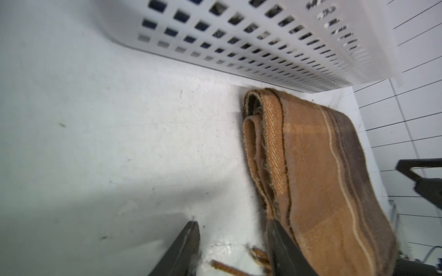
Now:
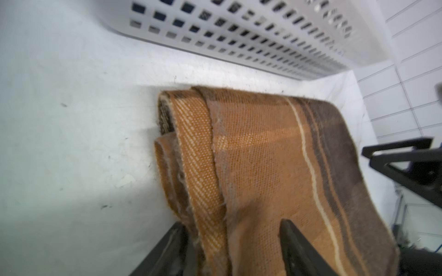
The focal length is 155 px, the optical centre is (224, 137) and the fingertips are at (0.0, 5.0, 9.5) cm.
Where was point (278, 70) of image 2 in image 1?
[282, 83]
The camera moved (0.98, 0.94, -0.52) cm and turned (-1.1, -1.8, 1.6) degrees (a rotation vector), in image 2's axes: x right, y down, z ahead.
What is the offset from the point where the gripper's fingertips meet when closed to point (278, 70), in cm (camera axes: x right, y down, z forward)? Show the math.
Match in image 1: (282, 83)
Lens distortion: small
With the camera's turn undone = (282, 83) rotated by (1.1, 1.8, -1.6) degrees = (286, 77)
Disparity in x = 286 - 278 = 8 px, too small to triangulate
Estimated depth ~ 19.2 cm
Right of the camera ~ 6.7 cm
Down from the camera ~ -7.7 cm
From the fingertips = (right, down, depth) - fingertips = (6.7, -7.7, 19.2) - (0.0, 5.0, 9.5) = (6.7, -12.7, 9.7) cm
Between the fingers? no
